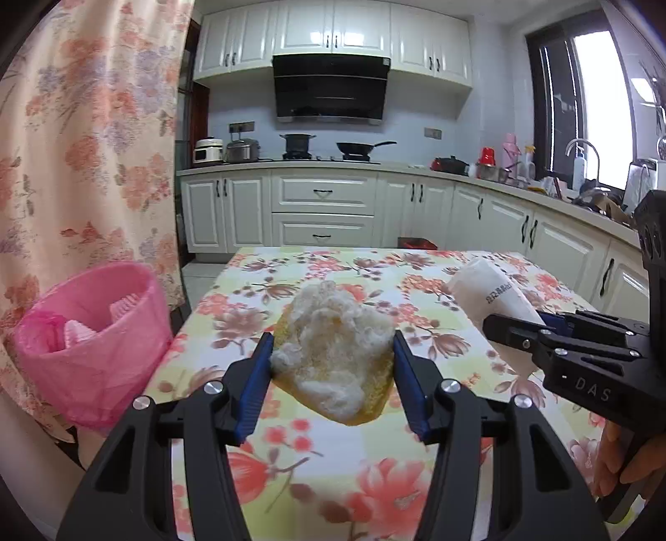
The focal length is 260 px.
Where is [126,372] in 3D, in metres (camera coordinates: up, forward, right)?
(-0.103, 0.185, -0.212)

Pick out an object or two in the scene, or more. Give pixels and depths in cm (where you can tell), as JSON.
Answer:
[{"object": "yellow sponge", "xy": [334, 367], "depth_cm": 10.2}, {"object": "desk", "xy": [389, 473], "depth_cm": 15.1}, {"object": "pink bin", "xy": [89, 346]}]

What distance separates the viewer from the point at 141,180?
0.473 m

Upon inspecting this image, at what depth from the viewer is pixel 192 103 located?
172.6 centimetres

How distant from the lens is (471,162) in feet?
5.762

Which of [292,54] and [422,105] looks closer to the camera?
[292,54]

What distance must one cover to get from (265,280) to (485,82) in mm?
2213

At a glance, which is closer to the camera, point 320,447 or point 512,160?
point 320,447

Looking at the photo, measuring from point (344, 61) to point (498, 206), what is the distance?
1523 mm

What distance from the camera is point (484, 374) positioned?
0.786 feet

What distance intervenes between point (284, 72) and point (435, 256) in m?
1.902

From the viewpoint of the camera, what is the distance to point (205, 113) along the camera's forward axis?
1904mm

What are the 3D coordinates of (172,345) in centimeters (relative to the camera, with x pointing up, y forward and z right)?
(-9.3, 26.7, -19.9)

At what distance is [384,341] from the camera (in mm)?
108

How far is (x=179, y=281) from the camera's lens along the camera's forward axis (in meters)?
0.685

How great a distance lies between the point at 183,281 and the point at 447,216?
5.707ft

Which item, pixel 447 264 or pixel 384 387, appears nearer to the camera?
pixel 384 387

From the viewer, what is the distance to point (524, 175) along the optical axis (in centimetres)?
142.8
